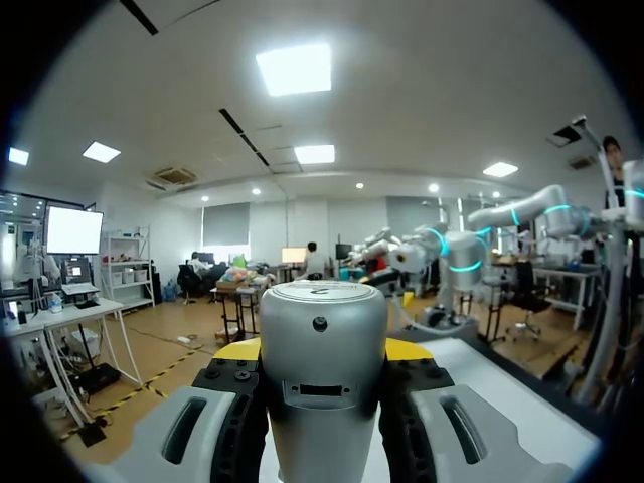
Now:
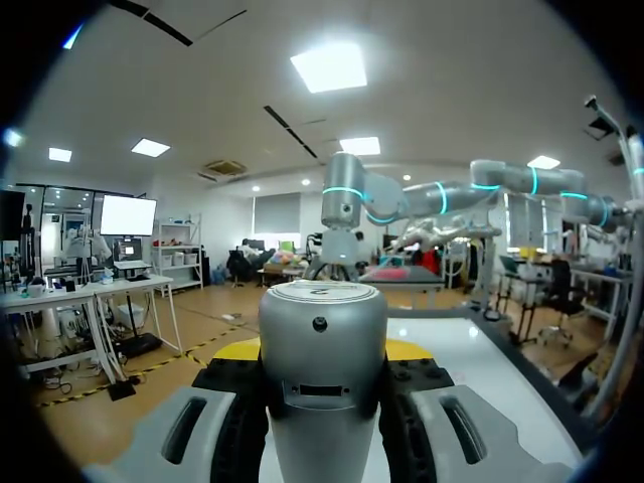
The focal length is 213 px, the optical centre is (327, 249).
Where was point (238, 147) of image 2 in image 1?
[189, 154]
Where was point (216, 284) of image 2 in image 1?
[168, 301]
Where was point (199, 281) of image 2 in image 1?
[151, 299]
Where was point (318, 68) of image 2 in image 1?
[282, 69]
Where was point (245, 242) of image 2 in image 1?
[194, 255]
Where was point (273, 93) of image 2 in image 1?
[231, 95]
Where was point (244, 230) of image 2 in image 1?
[192, 243]
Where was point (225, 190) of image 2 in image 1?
[174, 200]
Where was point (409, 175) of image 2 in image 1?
[362, 183]
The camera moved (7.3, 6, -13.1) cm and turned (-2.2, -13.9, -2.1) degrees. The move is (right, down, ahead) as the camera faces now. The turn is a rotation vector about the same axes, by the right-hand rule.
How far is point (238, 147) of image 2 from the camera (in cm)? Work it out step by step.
In image 1: (189, 154)
Lens distortion: too large to triangulate
Depth ≈ 297.8 cm
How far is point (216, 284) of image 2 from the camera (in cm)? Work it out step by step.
In image 1: (168, 301)
Lens distortion: too large to triangulate
Depth ≈ 465.5 cm
